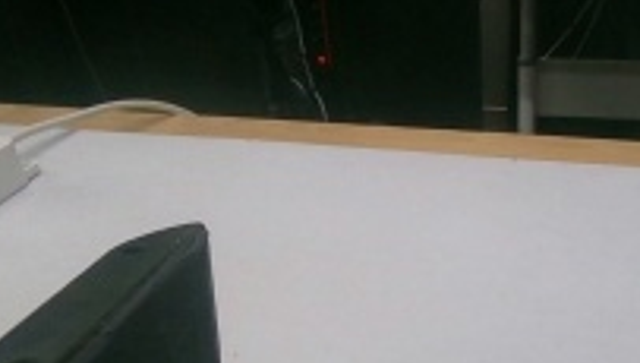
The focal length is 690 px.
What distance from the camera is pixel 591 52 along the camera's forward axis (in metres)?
2.14

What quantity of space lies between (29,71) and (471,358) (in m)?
1.50

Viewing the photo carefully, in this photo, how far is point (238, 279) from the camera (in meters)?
0.34

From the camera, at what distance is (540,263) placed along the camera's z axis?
0.32m

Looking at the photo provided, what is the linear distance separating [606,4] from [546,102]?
52.6 cm

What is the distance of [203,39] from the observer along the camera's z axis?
166.2 centimetres

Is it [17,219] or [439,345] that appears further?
[17,219]

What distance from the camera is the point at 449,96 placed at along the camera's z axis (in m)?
2.14

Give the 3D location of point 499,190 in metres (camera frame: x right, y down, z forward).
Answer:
(0.109, 0.006, 0.403)

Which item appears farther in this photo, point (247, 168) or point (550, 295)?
point (247, 168)

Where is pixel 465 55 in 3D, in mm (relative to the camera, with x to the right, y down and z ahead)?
(445, -383, 2057)

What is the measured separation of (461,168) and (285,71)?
170.5 cm

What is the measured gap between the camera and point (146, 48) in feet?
5.43

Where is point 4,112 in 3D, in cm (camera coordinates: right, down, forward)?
(-30.3, -6.7, 72.9)

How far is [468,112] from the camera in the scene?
2.10m

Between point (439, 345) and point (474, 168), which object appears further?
point (474, 168)

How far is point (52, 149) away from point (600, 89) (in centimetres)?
149.8

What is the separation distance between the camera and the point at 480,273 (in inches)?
12.66

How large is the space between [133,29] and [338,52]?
894 millimetres

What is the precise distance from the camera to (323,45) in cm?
234.4

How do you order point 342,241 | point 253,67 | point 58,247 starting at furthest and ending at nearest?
point 253,67 → point 58,247 → point 342,241

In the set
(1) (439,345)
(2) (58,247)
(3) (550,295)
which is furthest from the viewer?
(2) (58,247)

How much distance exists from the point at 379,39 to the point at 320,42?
21.3 cm
